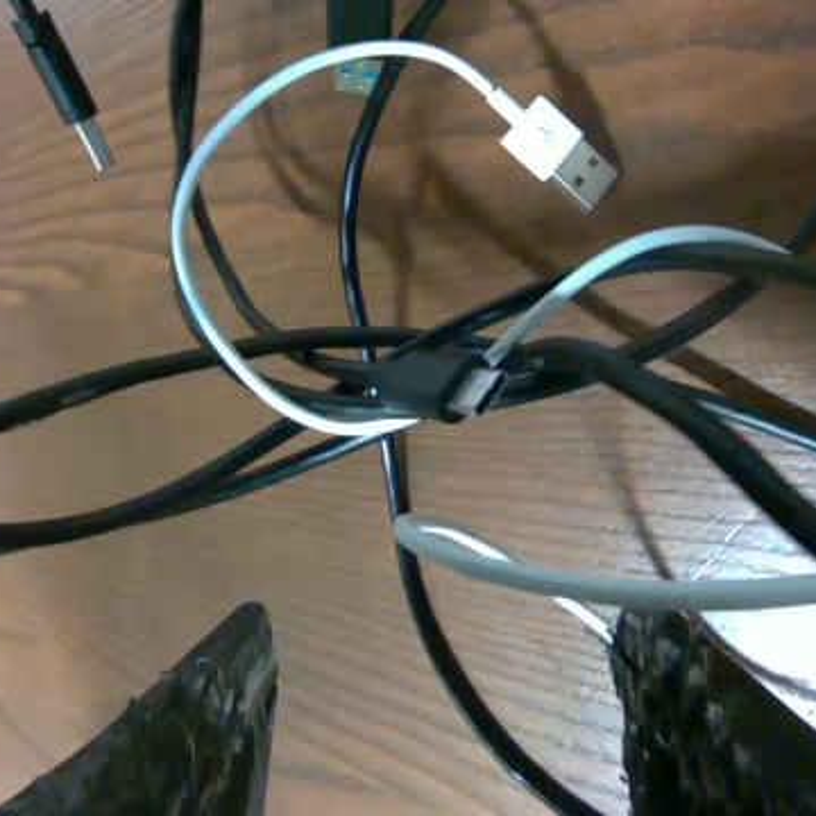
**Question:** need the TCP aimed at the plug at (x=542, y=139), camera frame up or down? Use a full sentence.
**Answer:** In image space, the end effector points at the plug at (x=542, y=139) after moving up.

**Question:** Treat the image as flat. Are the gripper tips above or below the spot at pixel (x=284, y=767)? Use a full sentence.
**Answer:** The gripper tips appear above the spot at pixel (x=284, y=767) in the image.

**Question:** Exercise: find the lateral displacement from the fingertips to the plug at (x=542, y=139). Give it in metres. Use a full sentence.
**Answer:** The TCP must translate sideways to align with the plug at (x=542, y=139), by 0.025 m to the right.

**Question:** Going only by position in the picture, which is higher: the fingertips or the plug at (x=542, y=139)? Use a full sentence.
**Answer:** The plug at (x=542, y=139) is higher in the picture.

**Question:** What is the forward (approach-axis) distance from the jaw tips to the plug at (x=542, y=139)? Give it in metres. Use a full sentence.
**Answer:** The approach depth from the fingertips to the plug at (x=542, y=139) is about 0.106 m.

